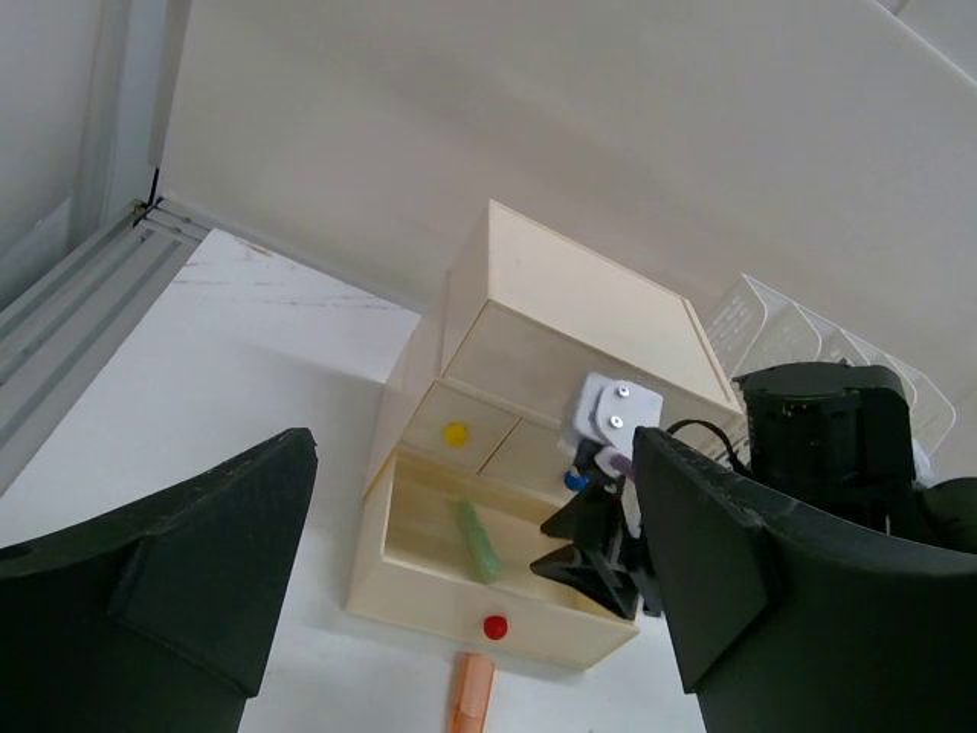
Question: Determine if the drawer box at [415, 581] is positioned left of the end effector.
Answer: Yes

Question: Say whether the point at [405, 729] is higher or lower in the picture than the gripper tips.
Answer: Lower

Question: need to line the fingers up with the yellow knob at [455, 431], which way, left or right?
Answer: left

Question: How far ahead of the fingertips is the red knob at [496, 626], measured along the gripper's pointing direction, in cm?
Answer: 5.5

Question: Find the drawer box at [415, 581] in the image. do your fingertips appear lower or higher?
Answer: Higher

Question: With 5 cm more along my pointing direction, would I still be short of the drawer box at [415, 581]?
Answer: Yes

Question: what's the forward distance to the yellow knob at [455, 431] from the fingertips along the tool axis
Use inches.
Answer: 7.1

